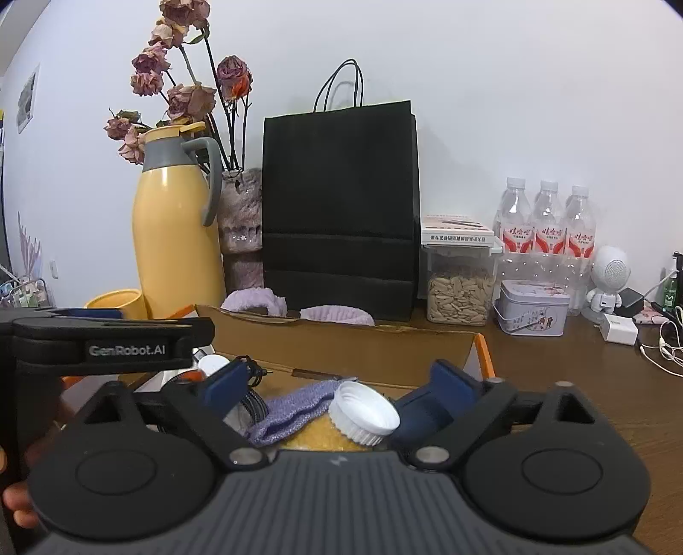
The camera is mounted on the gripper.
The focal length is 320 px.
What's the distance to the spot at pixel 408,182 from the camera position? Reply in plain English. About 0.423 m from the camera.
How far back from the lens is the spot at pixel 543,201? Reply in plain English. Its depth is about 0.446 m.
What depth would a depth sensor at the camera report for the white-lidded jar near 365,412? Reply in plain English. It's 0.165 m away.
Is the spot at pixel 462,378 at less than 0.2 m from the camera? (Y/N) Y
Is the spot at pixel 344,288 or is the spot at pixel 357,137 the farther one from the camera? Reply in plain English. I'd go with the spot at pixel 344,288.
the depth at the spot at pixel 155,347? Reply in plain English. Roughly 0.125 m.
